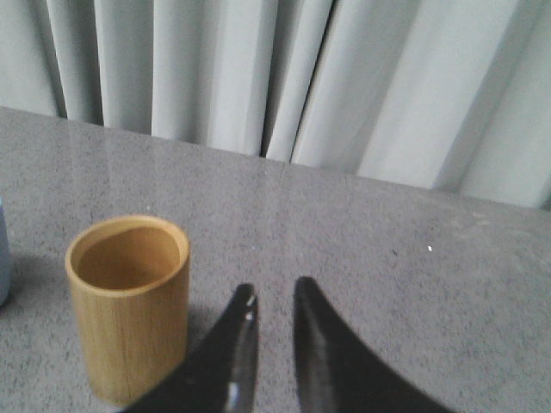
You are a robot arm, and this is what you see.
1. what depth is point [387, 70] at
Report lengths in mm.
About 639 millimeters from the camera.
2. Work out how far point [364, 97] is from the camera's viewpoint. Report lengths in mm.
It's 654 millimeters away.
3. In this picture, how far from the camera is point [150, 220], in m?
0.322 meters from the camera.
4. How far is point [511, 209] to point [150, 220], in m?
Best guess: 0.578 meters.
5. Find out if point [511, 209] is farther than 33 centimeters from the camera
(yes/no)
yes
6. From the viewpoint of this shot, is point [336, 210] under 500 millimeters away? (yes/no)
no
